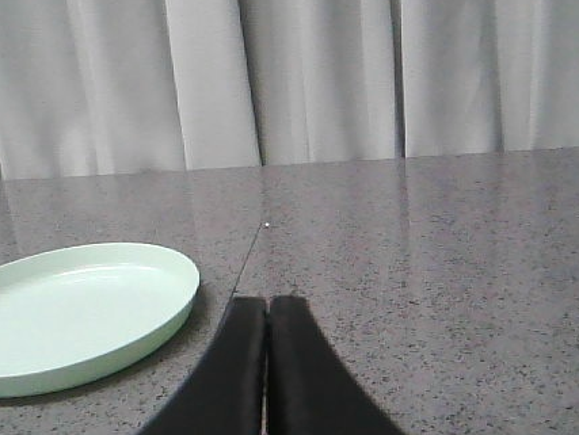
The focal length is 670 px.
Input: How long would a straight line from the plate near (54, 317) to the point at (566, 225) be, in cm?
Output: They're about 40.7 centimetres apart.
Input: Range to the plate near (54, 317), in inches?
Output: Looks like 18.4 inches.
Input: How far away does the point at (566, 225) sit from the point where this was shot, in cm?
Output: Approximately 56.2 centimetres.
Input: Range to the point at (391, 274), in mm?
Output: The depth is 496 millimetres.
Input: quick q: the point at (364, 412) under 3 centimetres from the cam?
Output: No.
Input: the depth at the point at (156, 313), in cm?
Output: Close to 45.5 centimetres.
